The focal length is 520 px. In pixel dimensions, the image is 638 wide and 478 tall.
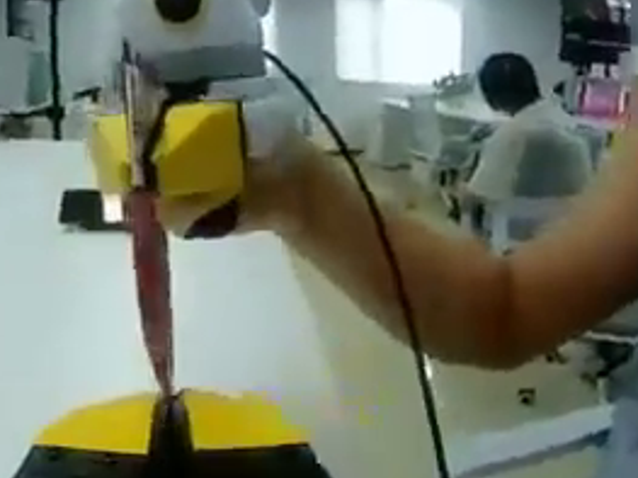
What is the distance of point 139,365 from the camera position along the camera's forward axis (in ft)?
1.50

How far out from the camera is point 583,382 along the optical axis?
1820 mm

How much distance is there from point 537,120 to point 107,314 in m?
1.57

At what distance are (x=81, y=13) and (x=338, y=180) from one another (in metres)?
5.08

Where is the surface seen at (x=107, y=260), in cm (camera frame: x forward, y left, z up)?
(69.3, 29.9, -3.6)

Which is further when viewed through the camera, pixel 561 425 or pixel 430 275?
pixel 561 425

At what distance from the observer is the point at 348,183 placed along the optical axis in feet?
1.07

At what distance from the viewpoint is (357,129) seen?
5.20 m

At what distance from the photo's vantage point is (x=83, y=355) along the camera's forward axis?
455 mm

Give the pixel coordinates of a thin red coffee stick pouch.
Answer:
(151,275)

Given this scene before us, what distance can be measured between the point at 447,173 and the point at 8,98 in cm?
404.2

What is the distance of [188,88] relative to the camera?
0.24 metres

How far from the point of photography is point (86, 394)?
0.40m

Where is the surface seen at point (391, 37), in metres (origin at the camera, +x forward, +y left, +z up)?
(5.033, -0.827, 2.031)

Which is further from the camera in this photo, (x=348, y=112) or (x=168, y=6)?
(x=348, y=112)

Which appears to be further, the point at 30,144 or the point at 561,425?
the point at 30,144

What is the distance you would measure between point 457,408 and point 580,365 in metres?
0.65

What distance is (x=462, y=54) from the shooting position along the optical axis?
521.7cm
